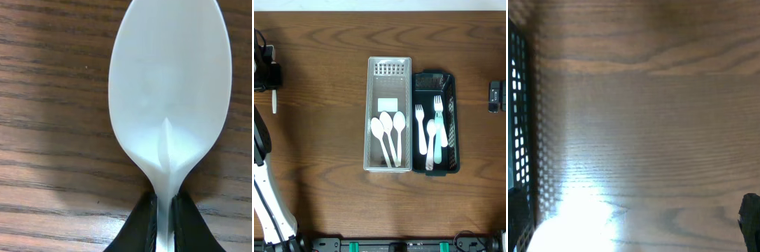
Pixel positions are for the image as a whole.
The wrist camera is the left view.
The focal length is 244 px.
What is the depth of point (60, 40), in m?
0.082
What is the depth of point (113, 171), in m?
0.094
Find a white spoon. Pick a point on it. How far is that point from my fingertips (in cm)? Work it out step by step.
Where the fingertips would meet: pixel (160, 204), depth ≈ 9.5 cm
White spoon: pixel (168, 80), depth ≈ 8.0 cm
Forward = object depth − fingertip depth = 8.0 − 9.5 = -1.5 cm
Right of the fingertips ≈ 0.3 cm
Down from the fingertips ≈ -4.6 cm
Distance = √(forward² + right² + down²) = √((-1.5)² + 0.3² + (-4.6)²) = 4.8 cm
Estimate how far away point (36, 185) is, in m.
0.096
